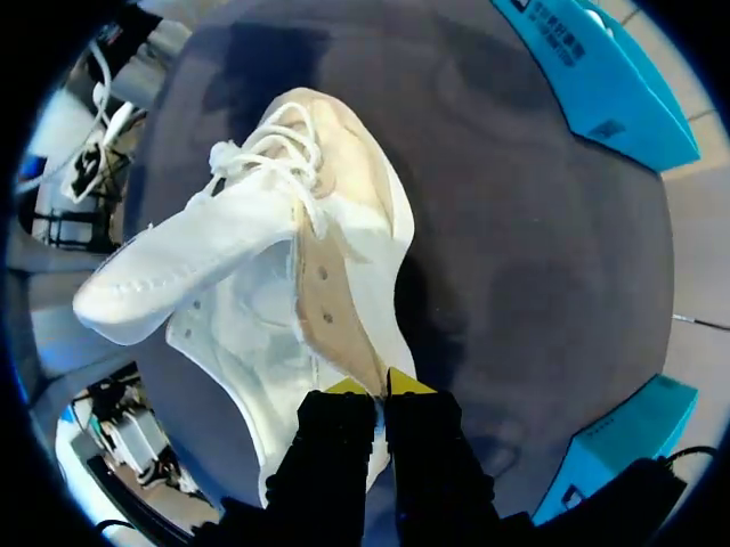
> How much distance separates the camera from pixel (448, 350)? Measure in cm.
Approximately 19.8cm.
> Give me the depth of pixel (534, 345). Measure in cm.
I'd say 19.7cm.
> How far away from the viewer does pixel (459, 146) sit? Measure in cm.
18.8cm, roughly.
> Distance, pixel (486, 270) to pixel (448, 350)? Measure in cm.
It comes to 7.7cm.
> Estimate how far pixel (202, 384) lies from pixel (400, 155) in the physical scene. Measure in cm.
I get 32.6cm.
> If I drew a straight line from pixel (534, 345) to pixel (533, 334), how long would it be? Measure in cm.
Best guess: 1.3cm.
